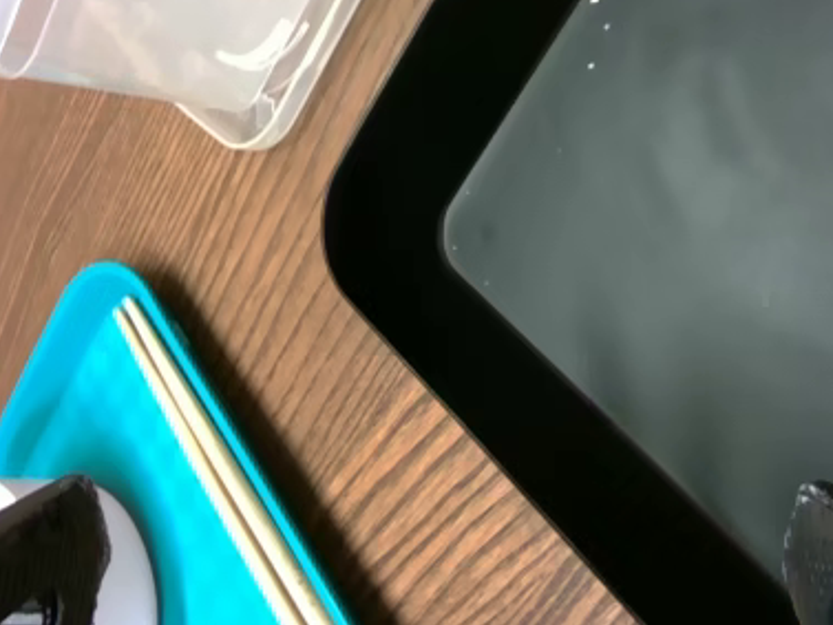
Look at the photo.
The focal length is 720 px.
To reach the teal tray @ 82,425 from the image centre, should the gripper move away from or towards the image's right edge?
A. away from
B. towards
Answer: A.
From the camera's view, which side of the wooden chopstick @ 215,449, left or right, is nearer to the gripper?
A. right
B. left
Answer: A.
